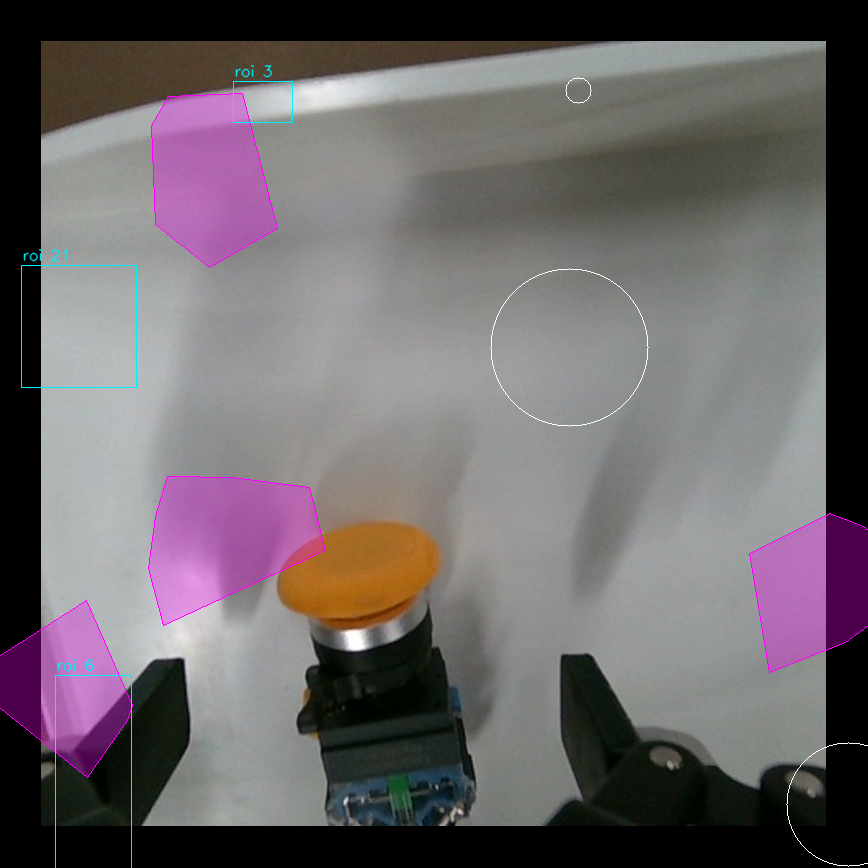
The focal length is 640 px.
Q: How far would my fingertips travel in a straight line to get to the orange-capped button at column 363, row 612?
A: 3.8 centimeters
